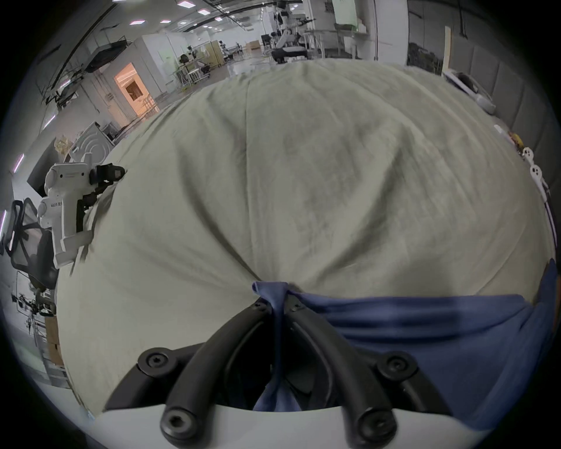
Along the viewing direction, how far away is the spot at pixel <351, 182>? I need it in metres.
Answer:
0.119
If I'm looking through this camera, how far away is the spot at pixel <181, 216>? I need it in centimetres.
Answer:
13.7
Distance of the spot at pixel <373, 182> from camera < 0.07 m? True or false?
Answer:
False.
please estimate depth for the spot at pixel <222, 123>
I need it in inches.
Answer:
8.2
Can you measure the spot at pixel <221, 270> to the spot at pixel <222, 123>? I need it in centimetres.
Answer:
21.5
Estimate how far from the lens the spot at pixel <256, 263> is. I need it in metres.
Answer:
0.104
